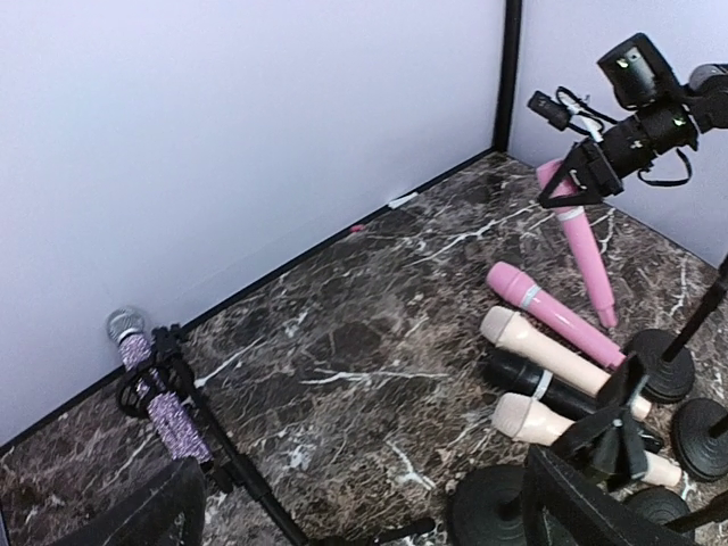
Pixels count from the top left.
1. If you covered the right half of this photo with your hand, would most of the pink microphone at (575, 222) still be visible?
No.
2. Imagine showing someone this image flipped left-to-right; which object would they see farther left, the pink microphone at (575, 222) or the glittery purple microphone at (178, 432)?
The pink microphone.
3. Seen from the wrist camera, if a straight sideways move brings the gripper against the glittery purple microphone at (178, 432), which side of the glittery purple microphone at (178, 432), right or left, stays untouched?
Left.
